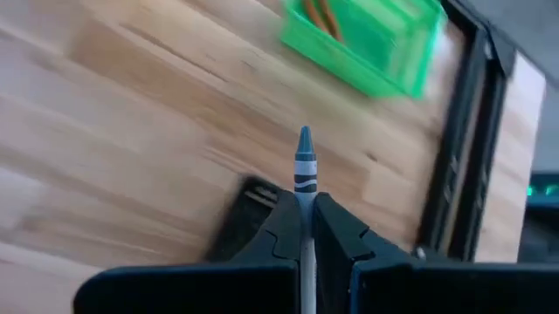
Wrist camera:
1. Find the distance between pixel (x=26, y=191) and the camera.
Around 19.4 cm.
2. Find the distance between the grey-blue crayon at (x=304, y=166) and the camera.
Around 10.4 cm.
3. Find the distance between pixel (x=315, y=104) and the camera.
Around 29.0 cm.
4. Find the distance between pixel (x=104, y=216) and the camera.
Around 21.0 cm.
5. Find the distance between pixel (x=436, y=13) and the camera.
Around 29.3 cm.
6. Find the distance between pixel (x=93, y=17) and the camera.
Around 21.9 cm.
